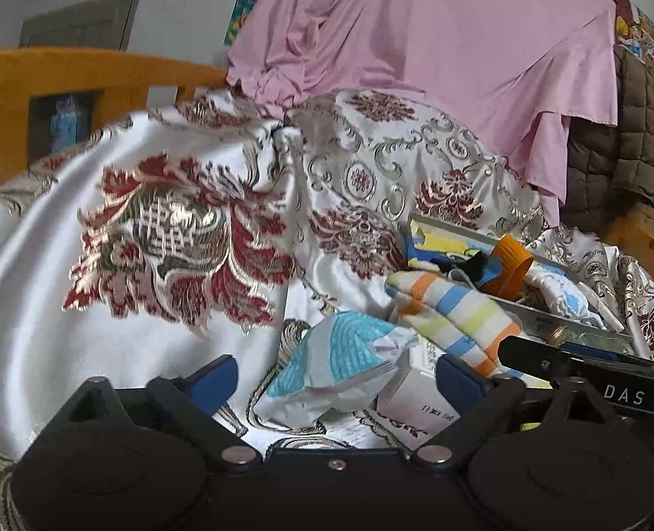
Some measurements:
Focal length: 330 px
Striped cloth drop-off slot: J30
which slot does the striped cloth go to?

slot J30

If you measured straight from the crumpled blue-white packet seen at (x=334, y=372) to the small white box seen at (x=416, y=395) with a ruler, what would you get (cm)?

7.1

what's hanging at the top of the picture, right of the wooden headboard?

It's a draped pink cloth.

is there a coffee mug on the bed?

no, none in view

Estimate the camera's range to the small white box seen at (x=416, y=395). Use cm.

18.3

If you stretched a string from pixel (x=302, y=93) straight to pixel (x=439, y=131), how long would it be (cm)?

43.1

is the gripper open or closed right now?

open

